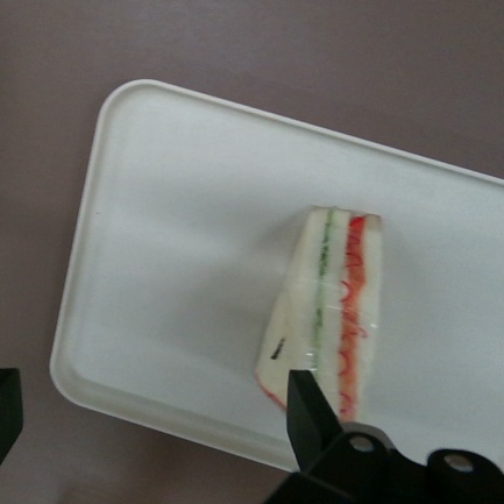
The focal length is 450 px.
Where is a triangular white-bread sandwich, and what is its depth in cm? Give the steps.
Position in the image: (321, 326)
Edges: (277, 298), (377, 322)
Size in pixels = sqrt((377 - 277)^2 + (322 - 298)^2) = 103 px
Physical size ≈ 5.6 cm
Depth = focal length * physical size / size in pixels = 450 * 5.6 / 103 = 24.5 cm
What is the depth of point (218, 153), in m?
0.310
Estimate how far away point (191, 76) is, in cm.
30.0
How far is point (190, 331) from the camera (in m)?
0.349
